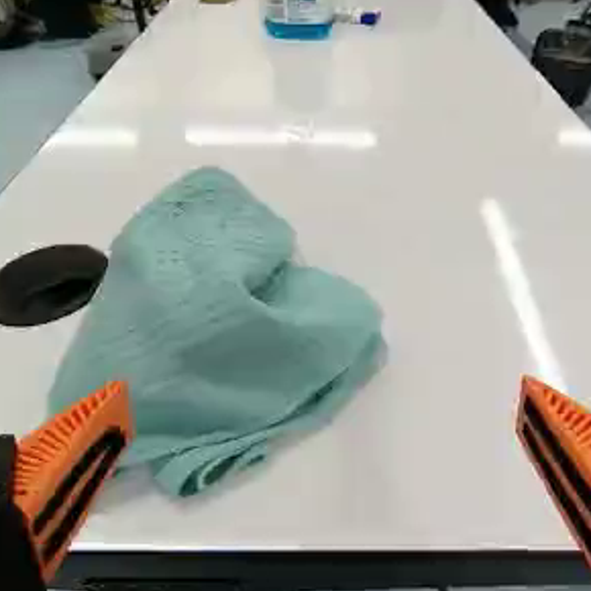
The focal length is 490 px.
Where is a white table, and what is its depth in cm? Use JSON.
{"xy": [443, 229], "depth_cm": 40.0}
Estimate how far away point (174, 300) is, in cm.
23.3
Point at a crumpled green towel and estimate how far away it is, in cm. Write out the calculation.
Position in the image: (221, 331)
Opposite edges: (108, 266), (302, 431)
Apparent span = sqrt((302 - 108)^2 + (431 - 266)^2) = 255 px
Physical span: about 13.2 cm
Depth = focal length * physical span / apparent span = 490 * 13.2 / 255 = 25.4 cm
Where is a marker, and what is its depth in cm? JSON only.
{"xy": [359, 17], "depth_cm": 82.8}
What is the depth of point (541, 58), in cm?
198.3
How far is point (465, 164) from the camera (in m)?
0.485
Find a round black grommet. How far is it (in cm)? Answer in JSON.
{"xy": [45, 286], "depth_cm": 32.8}
